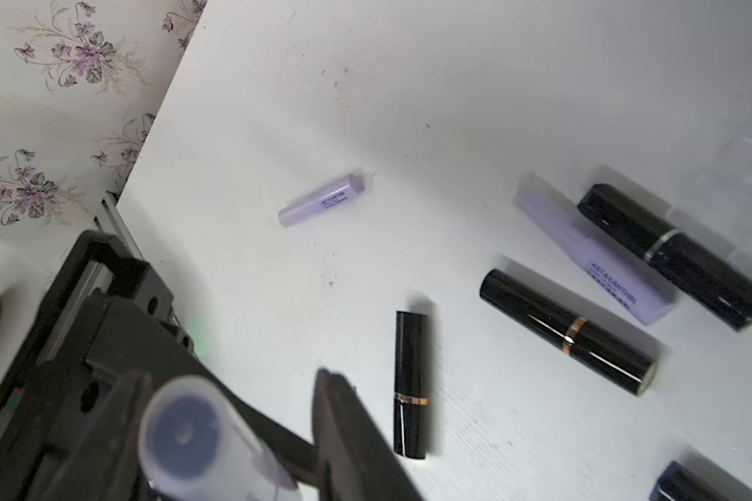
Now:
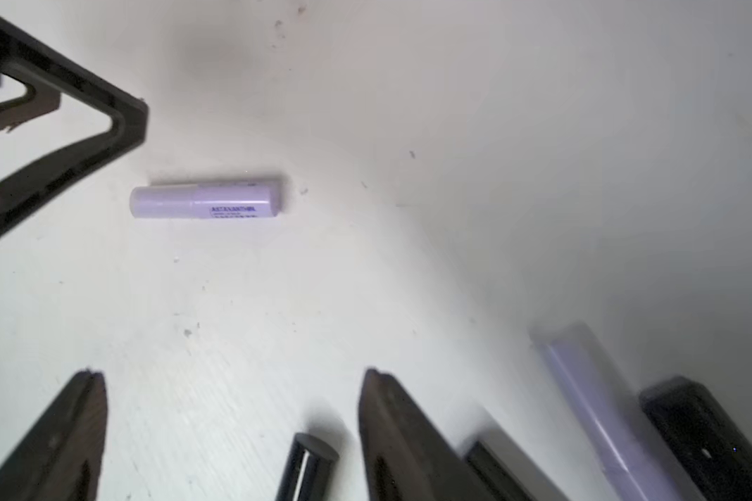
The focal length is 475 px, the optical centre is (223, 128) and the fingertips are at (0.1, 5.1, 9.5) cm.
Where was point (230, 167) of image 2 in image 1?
[330, 177]
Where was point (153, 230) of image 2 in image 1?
[298, 231]
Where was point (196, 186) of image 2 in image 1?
[311, 194]
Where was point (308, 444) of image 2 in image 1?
[404, 312]
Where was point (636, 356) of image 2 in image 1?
[577, 185]
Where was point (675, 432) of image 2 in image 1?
[596, 215]
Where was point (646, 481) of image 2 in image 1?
[586, 250]
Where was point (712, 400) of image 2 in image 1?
[611, 187]
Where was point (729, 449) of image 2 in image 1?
[622, 212]
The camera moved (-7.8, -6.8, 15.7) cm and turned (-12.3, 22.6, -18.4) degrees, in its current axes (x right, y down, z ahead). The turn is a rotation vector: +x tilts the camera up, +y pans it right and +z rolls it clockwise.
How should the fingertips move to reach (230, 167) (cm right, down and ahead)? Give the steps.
Same point in image 1: (330, 177)
Lens distortion: small
With the camera's turn undone = (330, 177) rotated by (12.3, -22.6, 18.4) degrees = (138, 76)
Parallax in x = 138 − 230 = -92 px
Pixels from centre = 138 − 223 = -85 px
Depth = (focal length × move right − pixels from centre × move ahead) ÷ parallax = (475 × (-7.8) − (-85) × 15.7) ÷ (-92) = (-3705 − (-1334.5)) ÷ (-92) = -2370.5 ÷ (-92) = 25.8 cm
Right of the camera = (x − centre x) × depth ÷ focal length = (230 − 223) × 25.8 ÷ 475 = 0.4 cm
Down from the camera = (y − centre y) × depth ÷ focal length = (167 − 128) × 25.8 ÷ 475 = 2.1 cm
Offset = (right, down, depth) − fingertips = (0.4, 2.1, 25.8) − (0.1, 5.1, 9.5) = (0.3, -3.0, 16.3) cm
Is that point where the fingertips would close? no
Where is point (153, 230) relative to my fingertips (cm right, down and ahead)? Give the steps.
Same point in image 1: (298, 231)
Lens distortion: small
With the camera's turn undone = (298, 231) rotated by (12.3, -22.6, 18.4) degrees = (90, 117)
Parallax in y = 117 − 230 = -113 px
Pixels from centre = 117 − 128 = -11 px
Depth = (focal length × move down − pixels from centre × move ahead) ÷ parallax = (475 × (-6.8) − (-11) × 15.7) ÷ (-113) = (-3230 − (-172.7)) ÷ (-113) = -3057.3 ÷ (-113) = 27.1 cm
Right of the camera ≈ -4.0 cm
Down from the camera ≈ 5.4 cm
Offset = (right, down, depth) − fingertips = (-4.0, 5.4, 27.1) − (0.1, 5.1, 9.5) = (-4.1, 0.3, 17.6) cm
Is that point where the fingertips would close? no
